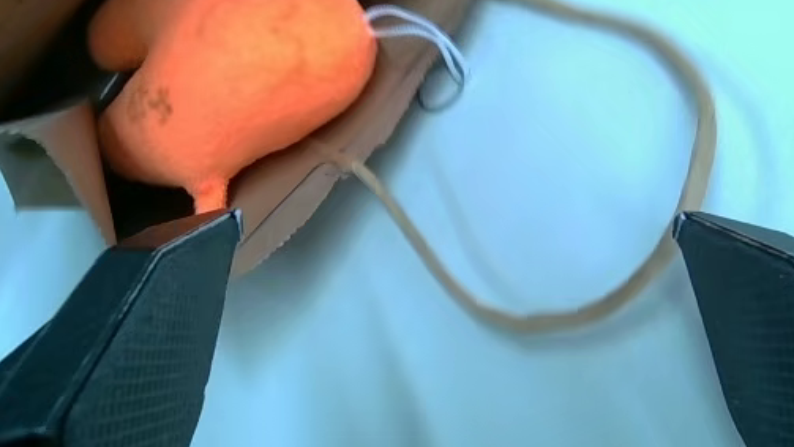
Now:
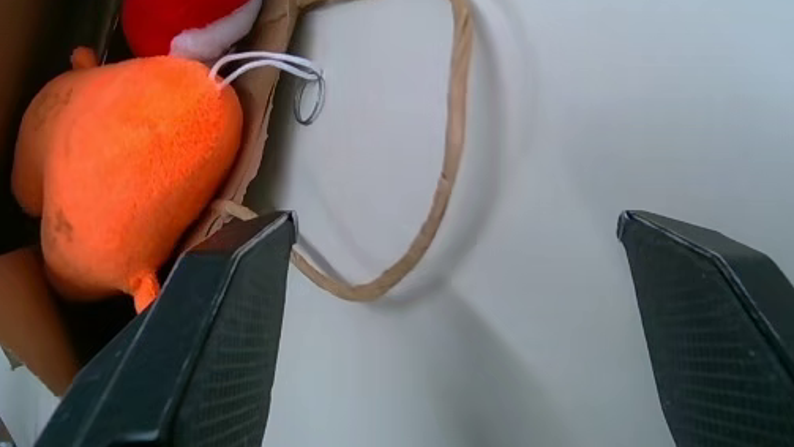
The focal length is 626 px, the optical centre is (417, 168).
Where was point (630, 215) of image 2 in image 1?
on the gripper
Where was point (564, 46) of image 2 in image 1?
[771, 148]
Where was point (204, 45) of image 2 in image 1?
out of view
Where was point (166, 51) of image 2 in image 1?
out of view
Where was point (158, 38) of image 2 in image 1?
out of view
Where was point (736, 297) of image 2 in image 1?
on the gripper
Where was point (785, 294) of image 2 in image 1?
on the gripper
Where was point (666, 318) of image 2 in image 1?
on the gripper
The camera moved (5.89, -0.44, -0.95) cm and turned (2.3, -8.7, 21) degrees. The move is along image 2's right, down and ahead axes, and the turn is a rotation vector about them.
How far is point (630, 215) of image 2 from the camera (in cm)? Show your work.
Same point in image 1: it moves with the camera, so can't triangulate
Estimated depth ~ 9.8 cm
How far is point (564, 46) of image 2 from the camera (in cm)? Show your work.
Same point in image 1: (771, 148)
Lens distortion: small
Corrected for the turn = (771, 148) rotated by (-2.3, 8.7, -21) degrees = (874, 16)
Parallax in x = 874 - 564 = 310 px
Pixels from centre = 874 - 417 = 457 px
Depth = (focal length * move right - pixels from centre * move ahead) / parallax = (626 * 5.89 - 457 * (-0.95)) / 310 = (3687.14 - (-434.15)) / 310 = 4121.29 / 310 = 13.3 cm
